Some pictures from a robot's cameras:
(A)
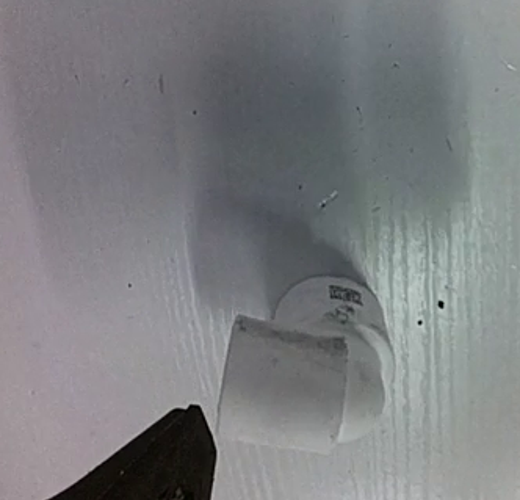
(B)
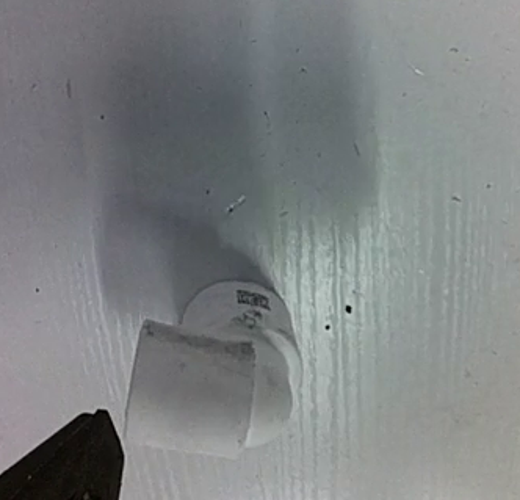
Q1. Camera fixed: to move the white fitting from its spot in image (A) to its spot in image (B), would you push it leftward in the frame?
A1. yes

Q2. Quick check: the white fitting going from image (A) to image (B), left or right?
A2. left

